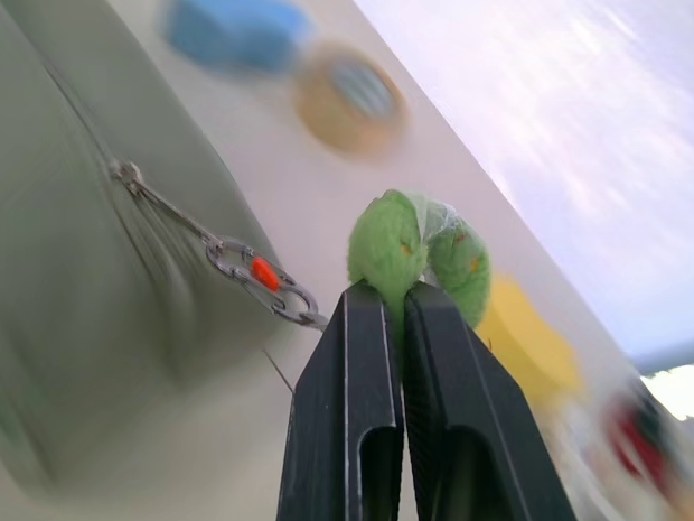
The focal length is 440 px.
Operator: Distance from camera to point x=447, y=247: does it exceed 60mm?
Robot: Yes
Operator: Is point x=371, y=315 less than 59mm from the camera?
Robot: No
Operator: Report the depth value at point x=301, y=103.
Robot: 398mm
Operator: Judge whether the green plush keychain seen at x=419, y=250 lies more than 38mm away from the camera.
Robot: Yes
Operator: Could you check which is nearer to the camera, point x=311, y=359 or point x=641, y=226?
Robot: Point x=311, y=359
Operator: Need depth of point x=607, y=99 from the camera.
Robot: 561mm
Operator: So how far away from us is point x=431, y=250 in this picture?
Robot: 105mm
